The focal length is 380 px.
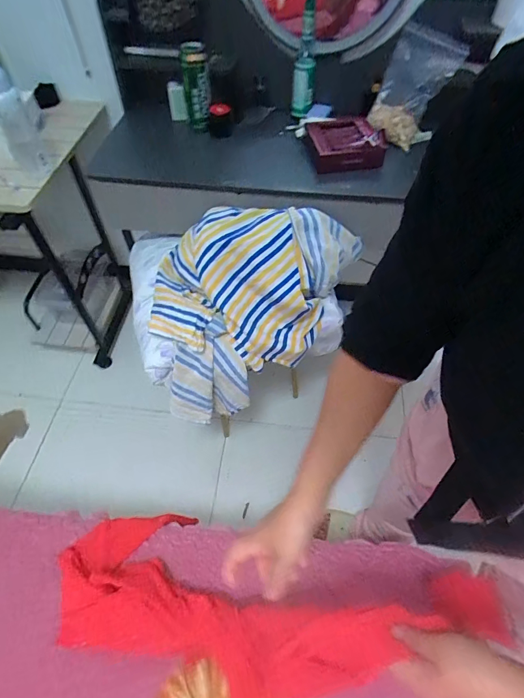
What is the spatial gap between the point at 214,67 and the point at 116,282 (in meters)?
0.969

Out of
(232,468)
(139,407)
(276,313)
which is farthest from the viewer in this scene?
(139,407)

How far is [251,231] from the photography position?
776 mm

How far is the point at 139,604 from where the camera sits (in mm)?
522

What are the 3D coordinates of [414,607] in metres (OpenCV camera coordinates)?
(0.228, 0.387, 0.567)

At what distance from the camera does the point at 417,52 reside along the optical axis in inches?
35.28

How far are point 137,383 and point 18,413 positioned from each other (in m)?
0.416

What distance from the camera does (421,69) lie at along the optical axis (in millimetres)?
905

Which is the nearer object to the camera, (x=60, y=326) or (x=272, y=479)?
(x=272, y=479)

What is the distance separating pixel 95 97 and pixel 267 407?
3.800 ft

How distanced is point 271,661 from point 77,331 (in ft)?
4.330

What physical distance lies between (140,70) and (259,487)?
119.9 centimetres

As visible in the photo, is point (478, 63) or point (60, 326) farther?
point (60, 326)

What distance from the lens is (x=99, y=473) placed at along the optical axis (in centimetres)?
132.7

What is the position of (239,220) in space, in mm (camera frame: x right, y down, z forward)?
(-47, -267, 792)

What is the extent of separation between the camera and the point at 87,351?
1481 mm

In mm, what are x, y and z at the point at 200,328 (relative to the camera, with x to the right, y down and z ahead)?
(-130, -43, 803)

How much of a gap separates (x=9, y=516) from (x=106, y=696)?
324 mm

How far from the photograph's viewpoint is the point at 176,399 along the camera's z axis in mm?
878

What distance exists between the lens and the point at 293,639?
17.77 inches

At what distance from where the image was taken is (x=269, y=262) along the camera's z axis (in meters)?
0.761

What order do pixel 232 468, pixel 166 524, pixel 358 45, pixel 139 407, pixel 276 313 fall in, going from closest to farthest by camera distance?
pixel 166 524
pixel 276 313
pixel 358 45
pixel 232 468
pixel 139 407

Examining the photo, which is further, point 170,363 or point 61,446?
point 61,446
